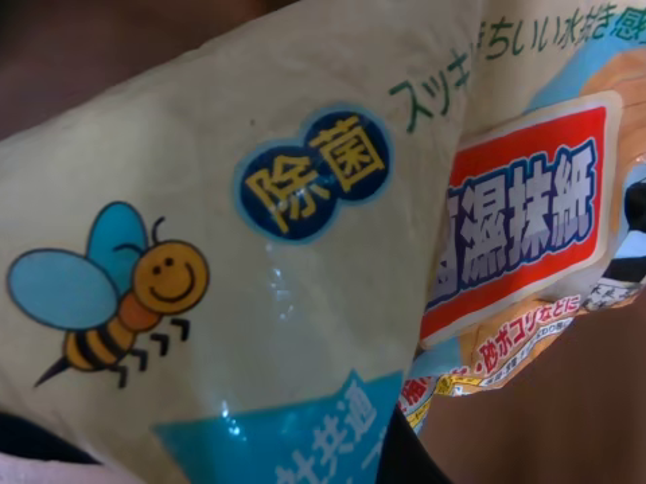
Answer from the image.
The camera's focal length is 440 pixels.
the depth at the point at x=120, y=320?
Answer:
62 millimetres
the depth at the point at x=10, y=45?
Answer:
129 millimetres
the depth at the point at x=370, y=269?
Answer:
75 millimetres
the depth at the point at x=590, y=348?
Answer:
255 millimetres
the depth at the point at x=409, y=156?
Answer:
83 millimetres
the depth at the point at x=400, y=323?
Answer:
76 millimetres
